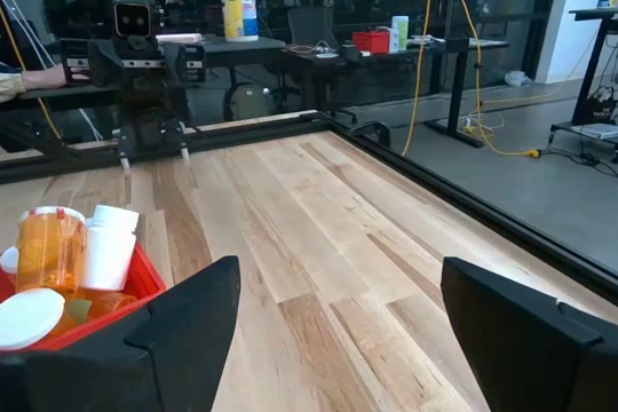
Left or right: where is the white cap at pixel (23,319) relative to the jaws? left
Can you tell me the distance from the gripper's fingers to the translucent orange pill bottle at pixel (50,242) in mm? 268mm
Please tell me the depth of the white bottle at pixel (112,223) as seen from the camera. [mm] 311mm
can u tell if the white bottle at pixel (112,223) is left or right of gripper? left
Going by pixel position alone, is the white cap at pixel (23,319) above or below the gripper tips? below
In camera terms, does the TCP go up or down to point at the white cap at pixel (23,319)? down
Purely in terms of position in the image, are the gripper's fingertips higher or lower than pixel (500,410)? higher
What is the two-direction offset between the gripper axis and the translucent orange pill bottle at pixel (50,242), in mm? 208mm left and 68mm down
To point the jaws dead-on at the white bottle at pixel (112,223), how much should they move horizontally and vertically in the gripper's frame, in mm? 177mm left and 67mm down
